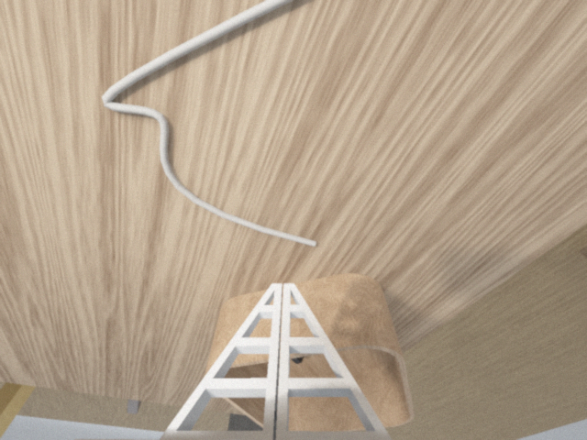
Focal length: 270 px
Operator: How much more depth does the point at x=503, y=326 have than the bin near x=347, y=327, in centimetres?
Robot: The point at x=503, y=326 is farther by 164.9 cm.
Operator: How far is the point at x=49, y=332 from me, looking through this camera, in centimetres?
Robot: 32.8 cm, roughly.
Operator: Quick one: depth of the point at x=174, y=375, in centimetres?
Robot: Its depth is about 40.4 cm.
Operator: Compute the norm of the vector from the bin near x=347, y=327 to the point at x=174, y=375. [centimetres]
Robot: Straight line: 32.5 cm.
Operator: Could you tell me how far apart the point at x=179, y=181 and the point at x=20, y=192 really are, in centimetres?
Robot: Approximately 12.3 cm.
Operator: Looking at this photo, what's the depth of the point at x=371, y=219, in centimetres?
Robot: I'd say 21.8 cm.
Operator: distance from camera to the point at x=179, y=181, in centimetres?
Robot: Its depth is about 19.6 cm.
